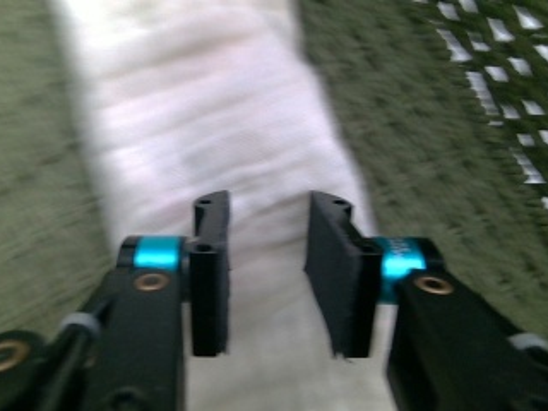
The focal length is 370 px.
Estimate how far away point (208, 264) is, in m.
0.075
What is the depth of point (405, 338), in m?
0.069
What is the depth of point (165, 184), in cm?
13.2
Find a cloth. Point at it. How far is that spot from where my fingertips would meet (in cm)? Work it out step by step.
Where the fingertips would meet: at (264, 229), depth ~ 11.4 cm
Cloth: at (213, 110), depth ~ 13.2 cm
Forward = object depth - fingertip depth = 13.2 - 11.4 = 1.8 cm
Right of the fingertips ~ -1.7 cm
Down from the fingertips ~ -4.1 cm
Straight-line distance = sqrt(forward**2 + right**2 + down**2) = sqrt(1.8**2 + (-1.7)**2 + (-4.1)**2) = 4.8 cm
